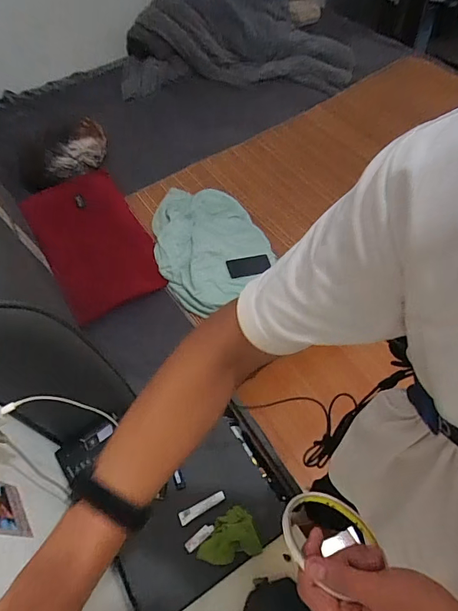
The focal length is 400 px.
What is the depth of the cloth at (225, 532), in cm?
96.0
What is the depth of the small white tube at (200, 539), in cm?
97.8
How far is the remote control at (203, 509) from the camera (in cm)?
101.2
